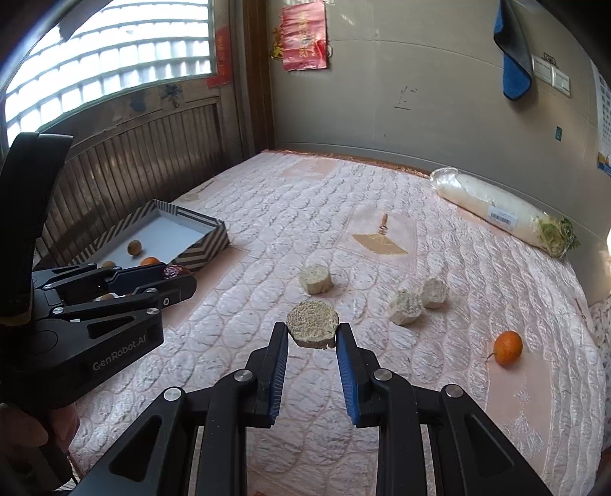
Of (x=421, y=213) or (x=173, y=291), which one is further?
(x=421, y=213)

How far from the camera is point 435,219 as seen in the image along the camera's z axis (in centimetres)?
34.1

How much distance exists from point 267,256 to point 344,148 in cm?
62.3

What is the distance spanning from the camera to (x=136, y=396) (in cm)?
14.9

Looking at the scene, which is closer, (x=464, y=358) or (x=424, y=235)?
(x=464, y=358)

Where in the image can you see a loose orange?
(507, 347)

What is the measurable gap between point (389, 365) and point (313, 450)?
91 millimetres

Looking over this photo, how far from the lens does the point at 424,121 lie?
1.803ft

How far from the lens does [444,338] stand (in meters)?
0.189

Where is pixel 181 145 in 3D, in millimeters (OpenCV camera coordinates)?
(-344, -347, 513)

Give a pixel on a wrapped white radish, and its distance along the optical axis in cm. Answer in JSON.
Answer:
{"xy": [496, 212], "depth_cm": 30.4}

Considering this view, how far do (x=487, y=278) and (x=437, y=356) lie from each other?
6.03 inches

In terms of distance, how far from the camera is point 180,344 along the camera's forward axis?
0.192 meters

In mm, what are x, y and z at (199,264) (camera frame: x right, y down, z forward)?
(-130, -7, 265)

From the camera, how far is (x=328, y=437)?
0.448 ft

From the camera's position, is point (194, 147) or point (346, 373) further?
point (194, 147)

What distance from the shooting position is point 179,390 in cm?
6.6

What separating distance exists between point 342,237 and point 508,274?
9.91 inches

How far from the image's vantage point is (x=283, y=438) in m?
0.136
